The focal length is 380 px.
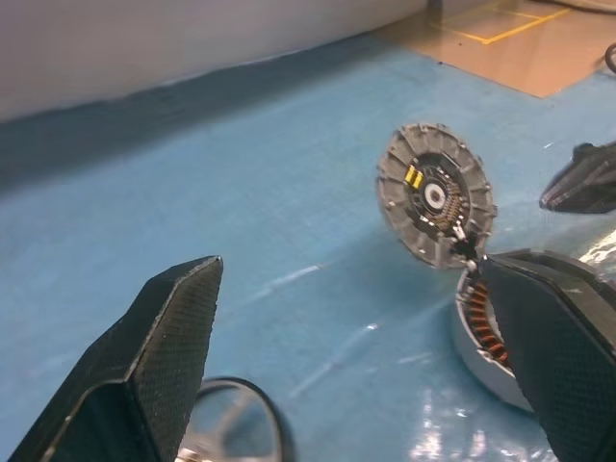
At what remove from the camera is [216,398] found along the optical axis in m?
0.212

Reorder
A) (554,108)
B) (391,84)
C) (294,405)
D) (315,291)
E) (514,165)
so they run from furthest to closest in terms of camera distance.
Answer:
(391,84) → (554,108) → (514,165) → (315,291) → (294,405)

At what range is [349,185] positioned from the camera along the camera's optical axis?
0.339m

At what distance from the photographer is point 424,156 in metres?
0.230

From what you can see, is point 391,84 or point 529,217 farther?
point 391,84

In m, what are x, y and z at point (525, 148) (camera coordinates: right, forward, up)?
(0.209, 0.361, 0.084)

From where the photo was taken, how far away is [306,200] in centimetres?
32.8

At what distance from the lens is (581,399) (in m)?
0.067

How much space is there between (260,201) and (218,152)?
0.100m

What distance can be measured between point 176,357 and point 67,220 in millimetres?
329

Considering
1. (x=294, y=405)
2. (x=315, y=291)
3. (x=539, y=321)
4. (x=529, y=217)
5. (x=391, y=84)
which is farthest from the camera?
(x=391, y=84)

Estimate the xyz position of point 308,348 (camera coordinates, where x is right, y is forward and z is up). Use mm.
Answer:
(-1, 230, -70)

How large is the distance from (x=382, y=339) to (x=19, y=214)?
0.352 meters

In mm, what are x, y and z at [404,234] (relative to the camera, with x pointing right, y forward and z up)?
(53, 209, 0)

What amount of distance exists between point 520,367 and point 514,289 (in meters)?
0.018

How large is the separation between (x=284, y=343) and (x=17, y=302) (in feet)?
0.679

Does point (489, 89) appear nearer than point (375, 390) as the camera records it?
No

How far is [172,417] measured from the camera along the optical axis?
0.231 feet

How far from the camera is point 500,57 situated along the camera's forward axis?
1.714 feet

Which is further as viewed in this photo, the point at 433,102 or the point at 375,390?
the point at 433,102

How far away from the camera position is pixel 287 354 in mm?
228

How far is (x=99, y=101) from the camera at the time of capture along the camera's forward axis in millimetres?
478

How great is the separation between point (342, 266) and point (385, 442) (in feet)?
0.390
